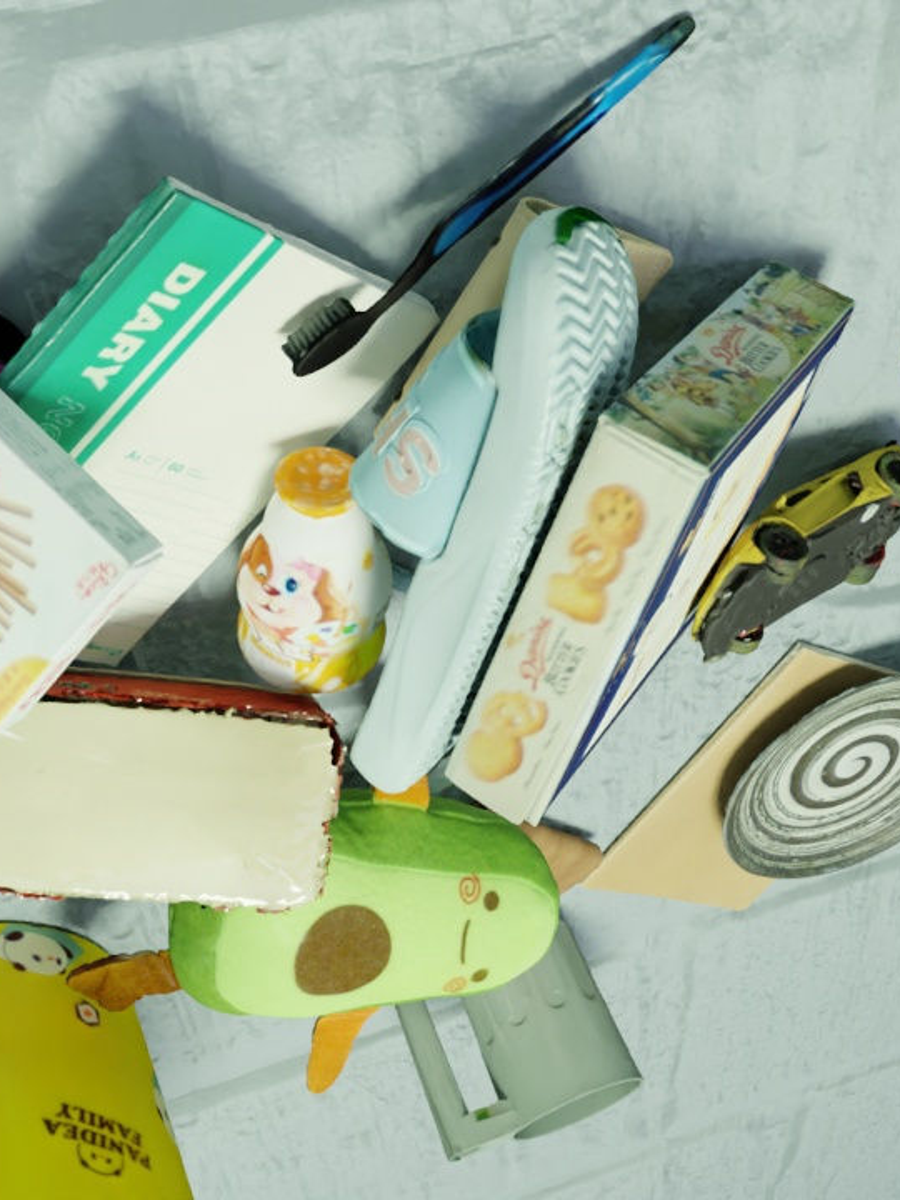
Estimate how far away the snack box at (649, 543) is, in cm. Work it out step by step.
Endpoints: (784, 266), (496, 813)
Physical size ≈ 24.7 cm
Apparent size = sqrt((784 - 496)^2 + (813 - 266)^2) = 618 px
Focal length ≈ 1530 px
Depth = focal length * physical size / apparent size = 1530 * 24.7 / 618 = 61.2 cm
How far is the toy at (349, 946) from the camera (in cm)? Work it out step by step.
Endpoints: (68, 984), (562, 888)
Physical size ≈ 24.3 cm
Apparent size = sqrt((562 - 68)^2 + (984 - 888)^2) = 503 px
Depth = focal length * physical size / apparent size = 1530 * 24.3 / 503 = 73.9 cm
